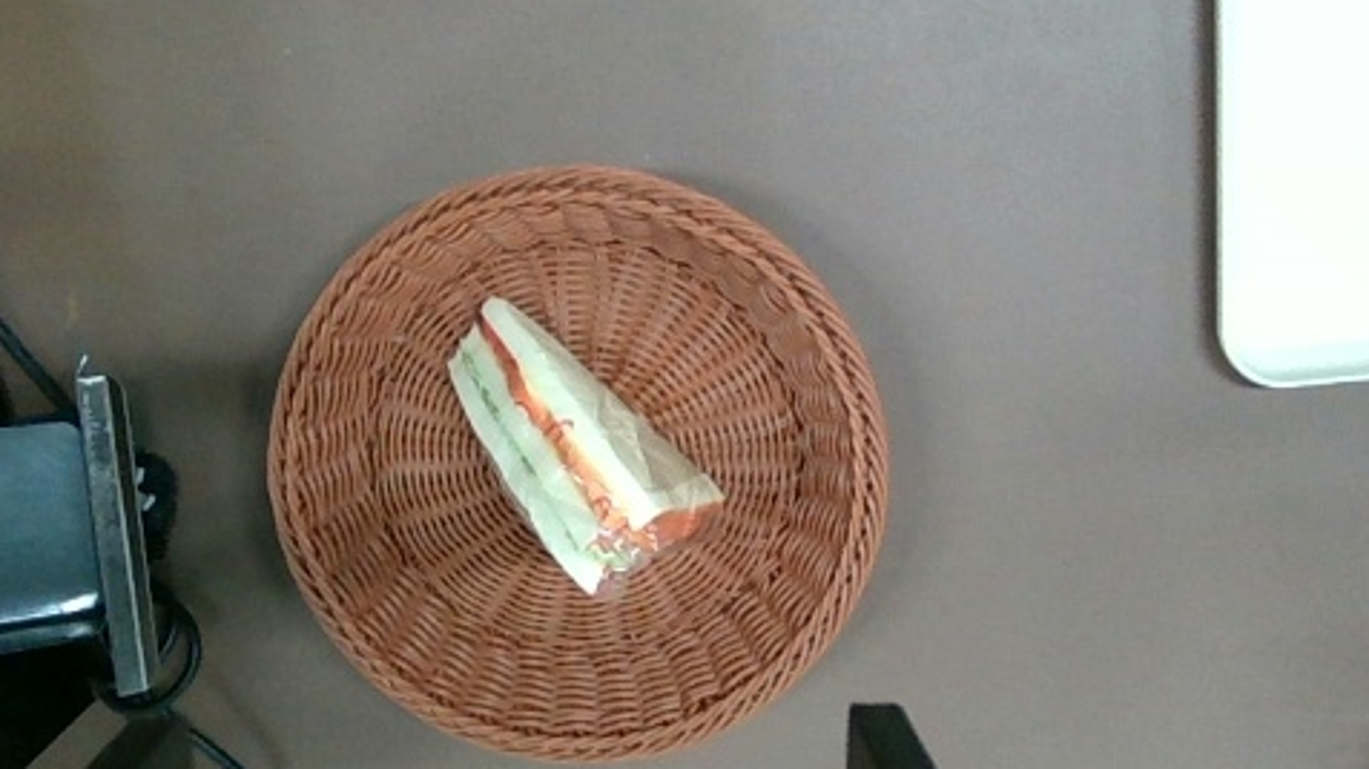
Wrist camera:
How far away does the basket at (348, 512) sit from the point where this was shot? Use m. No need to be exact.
0.56
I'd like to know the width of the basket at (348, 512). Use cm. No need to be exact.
29
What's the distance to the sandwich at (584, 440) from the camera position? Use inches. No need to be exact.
19
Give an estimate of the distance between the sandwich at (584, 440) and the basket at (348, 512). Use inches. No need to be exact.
6
